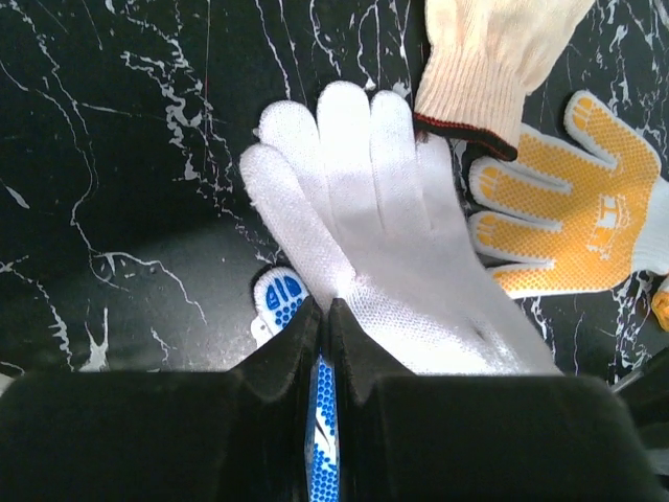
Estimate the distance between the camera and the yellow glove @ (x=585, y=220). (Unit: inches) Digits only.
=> 11.6
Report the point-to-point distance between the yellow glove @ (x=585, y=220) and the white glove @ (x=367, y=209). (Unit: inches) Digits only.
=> 7.5
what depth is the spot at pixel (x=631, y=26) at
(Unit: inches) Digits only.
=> 11.3
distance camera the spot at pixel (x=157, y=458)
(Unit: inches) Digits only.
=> 1.2
